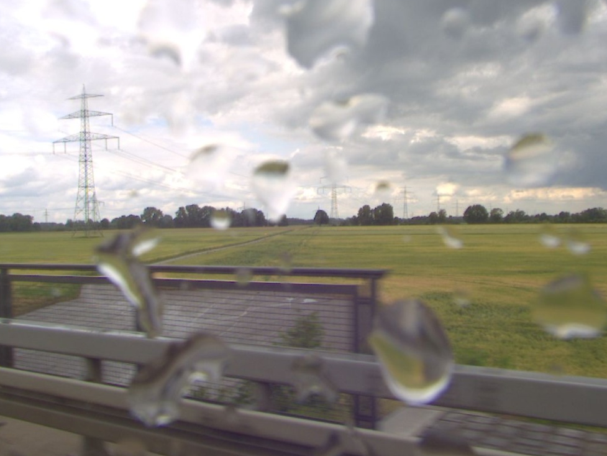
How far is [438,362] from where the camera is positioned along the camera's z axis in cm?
2215

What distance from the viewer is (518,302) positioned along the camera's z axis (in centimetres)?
3936

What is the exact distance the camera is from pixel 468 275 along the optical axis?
58.5 metres

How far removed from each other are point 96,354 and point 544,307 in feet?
83.7

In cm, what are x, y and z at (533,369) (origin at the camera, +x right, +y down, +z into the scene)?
(788, 465, 2110)

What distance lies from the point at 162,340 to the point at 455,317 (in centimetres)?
2936

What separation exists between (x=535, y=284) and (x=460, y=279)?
24.0ft

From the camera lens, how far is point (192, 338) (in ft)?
15.4

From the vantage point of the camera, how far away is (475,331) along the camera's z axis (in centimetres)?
2804

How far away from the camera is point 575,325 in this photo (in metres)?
30.4

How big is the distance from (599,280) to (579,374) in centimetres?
3529

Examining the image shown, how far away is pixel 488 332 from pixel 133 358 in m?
16.9

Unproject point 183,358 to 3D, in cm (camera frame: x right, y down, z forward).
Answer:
(-583, 605, 2919)

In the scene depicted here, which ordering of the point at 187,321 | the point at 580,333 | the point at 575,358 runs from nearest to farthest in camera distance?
1. the point at 187,321
2. the point at 575,358
3. the point at 580,333

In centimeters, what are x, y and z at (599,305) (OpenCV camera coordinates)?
(1744, 441, 3661)

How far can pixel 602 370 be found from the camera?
814 inches

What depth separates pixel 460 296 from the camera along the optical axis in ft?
140

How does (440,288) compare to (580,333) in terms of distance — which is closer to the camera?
(580,333)

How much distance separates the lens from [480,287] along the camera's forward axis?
48.1 m

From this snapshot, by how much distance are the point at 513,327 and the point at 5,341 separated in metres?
28.5

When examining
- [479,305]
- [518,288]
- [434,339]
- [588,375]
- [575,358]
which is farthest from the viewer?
[518,288]

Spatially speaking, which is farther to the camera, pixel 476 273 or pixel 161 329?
pixel 476 273

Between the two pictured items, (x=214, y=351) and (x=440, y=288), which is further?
(x=440, y=288)
